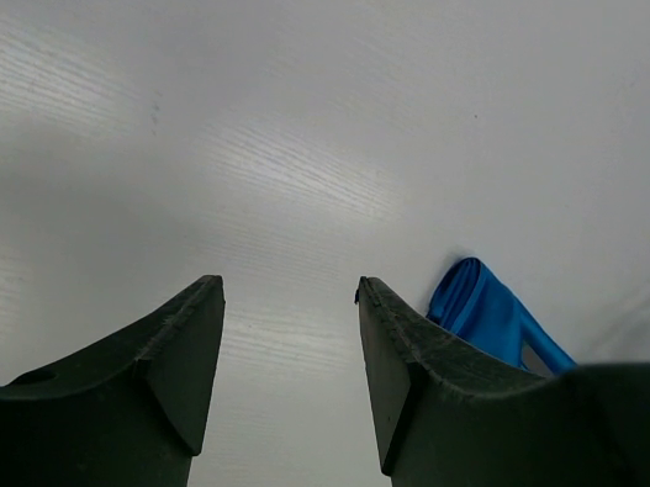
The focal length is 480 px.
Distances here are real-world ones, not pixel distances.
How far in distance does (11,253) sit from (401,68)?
11.22 inches

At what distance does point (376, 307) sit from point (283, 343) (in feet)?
0.841

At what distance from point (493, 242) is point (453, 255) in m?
0.049

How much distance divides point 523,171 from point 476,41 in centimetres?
12.9

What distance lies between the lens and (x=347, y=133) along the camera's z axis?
347 millimetres

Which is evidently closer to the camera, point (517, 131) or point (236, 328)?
point (236, 328)

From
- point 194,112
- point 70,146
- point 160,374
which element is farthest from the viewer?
point 194,112

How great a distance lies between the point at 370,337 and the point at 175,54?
9.04 inches

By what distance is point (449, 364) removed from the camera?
7.9 centimetres

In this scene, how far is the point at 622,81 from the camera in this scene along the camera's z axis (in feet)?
1.606

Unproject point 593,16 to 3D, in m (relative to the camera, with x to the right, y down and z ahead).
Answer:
(0.250, -0.211, 0.448)

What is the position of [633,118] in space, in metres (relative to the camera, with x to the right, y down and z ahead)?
(0.326, -0.132, 0.512)

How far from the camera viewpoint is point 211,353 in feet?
0.421

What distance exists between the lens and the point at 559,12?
42.5cm

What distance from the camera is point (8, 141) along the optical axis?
0.811 ft

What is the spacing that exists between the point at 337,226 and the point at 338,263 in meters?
0.029

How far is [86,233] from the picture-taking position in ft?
0.907

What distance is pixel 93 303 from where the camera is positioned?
28.6 centimetres

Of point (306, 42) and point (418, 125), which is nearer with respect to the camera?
point (306, 42)

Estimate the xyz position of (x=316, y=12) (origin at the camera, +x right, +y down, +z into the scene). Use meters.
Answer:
(-0.006, -0.153, 0.316)

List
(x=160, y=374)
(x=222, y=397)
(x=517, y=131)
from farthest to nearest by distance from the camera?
(x=517, y=131), (x=222, y=397), (x=160, y=374)

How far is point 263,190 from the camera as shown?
0.325 meters

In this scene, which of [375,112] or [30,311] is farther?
[375,112]
